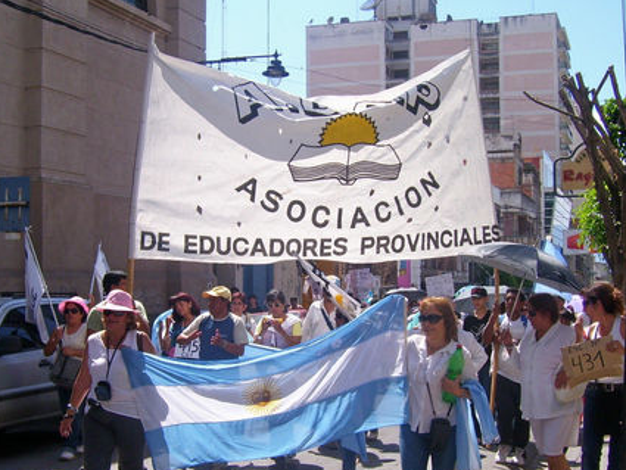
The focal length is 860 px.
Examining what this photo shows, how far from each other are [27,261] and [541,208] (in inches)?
2575

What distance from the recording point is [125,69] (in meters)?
20.9

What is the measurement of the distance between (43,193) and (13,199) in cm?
432

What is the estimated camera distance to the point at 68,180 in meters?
18.4

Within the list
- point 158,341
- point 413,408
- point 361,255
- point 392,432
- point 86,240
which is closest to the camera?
point 413,408

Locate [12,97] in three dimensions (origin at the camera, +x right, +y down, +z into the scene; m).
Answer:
(-6.15, -2.80, 17.59)

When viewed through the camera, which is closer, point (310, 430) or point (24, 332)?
point (310, 430)

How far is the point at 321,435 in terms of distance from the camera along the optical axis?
6.44 meters

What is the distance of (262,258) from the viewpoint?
7118 millimetres

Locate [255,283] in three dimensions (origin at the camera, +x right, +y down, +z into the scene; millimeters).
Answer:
(-1920, 1625, 28672)

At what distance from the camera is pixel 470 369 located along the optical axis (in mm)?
5757

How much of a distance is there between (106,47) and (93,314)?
1334 cm

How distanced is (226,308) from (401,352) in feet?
7.44

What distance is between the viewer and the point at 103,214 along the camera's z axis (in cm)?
2022

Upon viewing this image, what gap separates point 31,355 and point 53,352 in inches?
16.7

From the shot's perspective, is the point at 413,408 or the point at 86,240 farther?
the point at 86,240

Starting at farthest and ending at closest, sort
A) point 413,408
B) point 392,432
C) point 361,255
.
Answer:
point 392,432, point 361,255, point 413,408

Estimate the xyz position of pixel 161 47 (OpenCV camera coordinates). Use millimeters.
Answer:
(-3951, -4859, 22543)

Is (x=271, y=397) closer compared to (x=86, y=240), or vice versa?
(x=271, y=397)

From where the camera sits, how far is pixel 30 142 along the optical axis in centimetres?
1780

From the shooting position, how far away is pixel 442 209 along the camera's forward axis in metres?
7.76

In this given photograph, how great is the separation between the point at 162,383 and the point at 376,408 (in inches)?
63.4

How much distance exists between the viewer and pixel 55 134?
18103 mm
